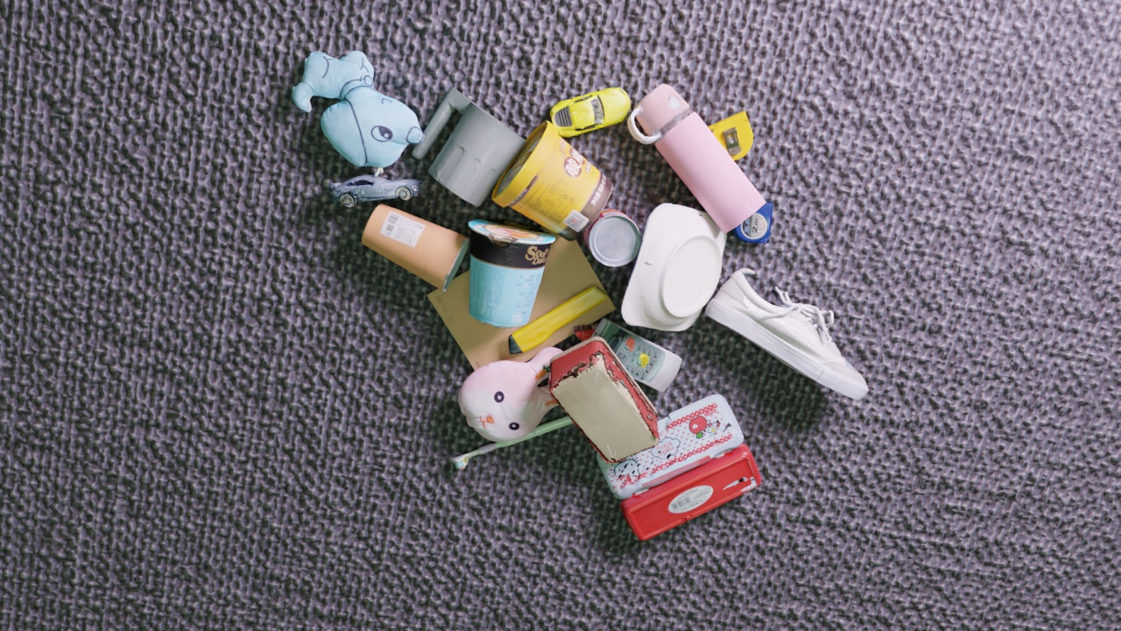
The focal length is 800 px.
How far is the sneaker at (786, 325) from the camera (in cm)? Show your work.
Edges: (710, 299), (867, 391)
Real size parallel to the image plane ≈ 24.4 cm
Apparent size = √((867 − 710)² + (391 − 299)²) = 182 px
Distance = focal length × real size ÷ apparent size = 800 × 24.4 ÷ 182 = 107.3 cm
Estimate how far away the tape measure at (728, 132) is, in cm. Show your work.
Edges: (727, 117), (744, 157)
Real size parallel to the image plane ≈ 5.6 cm
Apparent size = √((744 − 727)² + (157 − 117)²) = 43 px
Distance = focal length × real size ÷ apparent size = 800 × 5.6 ÷ 43 = 104.2 cm
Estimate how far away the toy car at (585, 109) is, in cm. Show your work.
Edges: (552, 122), (631, 100)
Real size parallel to the image plane ≈ 10.4 cm
Apparent size = √((631 − 552)² + (122 − 100)²) = 82 px
Distance = focal length × real size ÷ apparent size = 800 × 10.4 ÷ 82 = 101.5 cm
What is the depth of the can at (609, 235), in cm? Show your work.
Edges: (592, 223), (634, 259)
Real size parallel to the image plane ≈ 7.2 cm
Apparent size = √((634 − 592)² + (259 − 223)²) = 55 px
Distance = focal length × real size ÷ apparent size = 800 × 7.2 ÷ 55 = 104.7 cm
